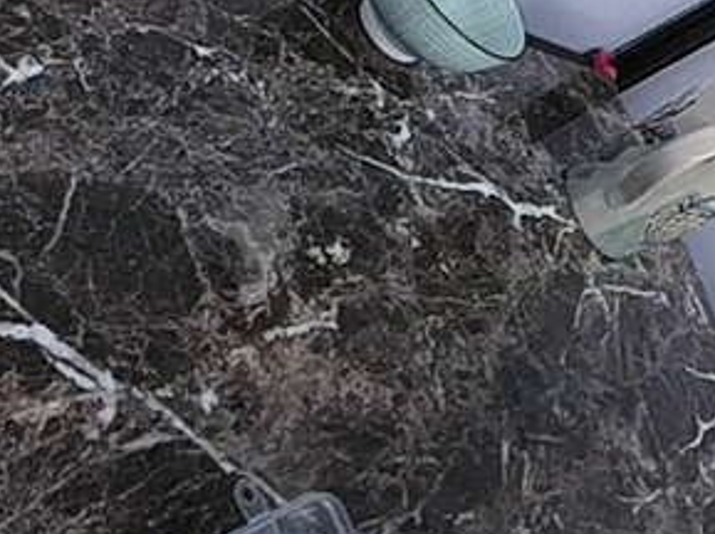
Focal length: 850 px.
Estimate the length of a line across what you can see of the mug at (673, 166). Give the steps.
Physical size ≈ 7.6 cm
Edges: (648, 120), (703, 223)
Apparent size = √((703 - 648)² + (223 - 120)²) = 117 px
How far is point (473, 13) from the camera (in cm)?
47.4
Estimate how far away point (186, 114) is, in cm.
33.5
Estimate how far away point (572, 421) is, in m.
0.47
